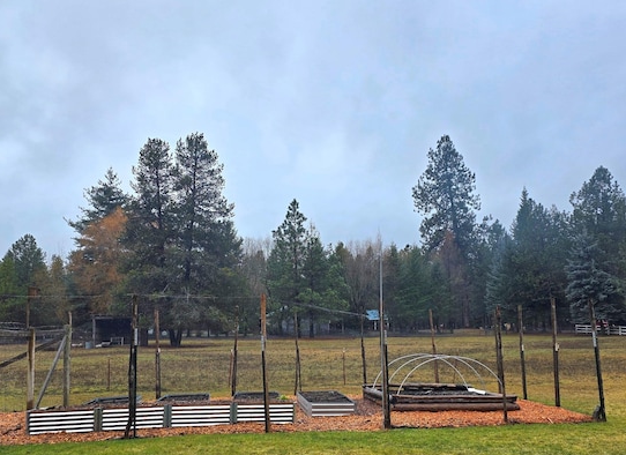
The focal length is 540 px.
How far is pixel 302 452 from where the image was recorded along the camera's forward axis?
895 cm

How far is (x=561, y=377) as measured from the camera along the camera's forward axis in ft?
70.7

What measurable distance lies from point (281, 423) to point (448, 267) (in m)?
58.9

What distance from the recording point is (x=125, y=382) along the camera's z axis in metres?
20.3

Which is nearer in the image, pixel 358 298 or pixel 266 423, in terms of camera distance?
pixel 266 423

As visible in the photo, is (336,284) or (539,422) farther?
(336,284)

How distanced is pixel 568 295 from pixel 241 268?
29.8 meters

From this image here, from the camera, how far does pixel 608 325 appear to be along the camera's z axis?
153 feet

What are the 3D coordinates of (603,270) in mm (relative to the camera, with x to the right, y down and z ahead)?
(25169, 3759, 46906)

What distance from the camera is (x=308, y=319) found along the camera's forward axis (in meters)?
53.7

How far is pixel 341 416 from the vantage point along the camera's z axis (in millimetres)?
12826

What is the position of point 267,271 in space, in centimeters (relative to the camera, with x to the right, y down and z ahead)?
(-475, 464, 5625)

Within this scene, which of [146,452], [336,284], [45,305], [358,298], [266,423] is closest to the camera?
[146,452]

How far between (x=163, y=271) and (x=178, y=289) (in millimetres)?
1803

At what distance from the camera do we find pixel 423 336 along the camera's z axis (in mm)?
52094

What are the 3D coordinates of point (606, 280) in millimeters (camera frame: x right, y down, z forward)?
(24415, 4371, 44973)

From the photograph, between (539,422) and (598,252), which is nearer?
(539,422)

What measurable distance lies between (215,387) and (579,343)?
2856cm

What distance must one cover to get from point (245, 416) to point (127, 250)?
120 ft

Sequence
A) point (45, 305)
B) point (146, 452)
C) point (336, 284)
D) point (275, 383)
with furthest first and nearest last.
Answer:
1. point (336, 284)
2. point (45, 305)
3. point (275, 383)
4. point (146, 452)

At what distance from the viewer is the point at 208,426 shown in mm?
11183

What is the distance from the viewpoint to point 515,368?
80.5 feet

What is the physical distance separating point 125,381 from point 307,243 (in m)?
32.5
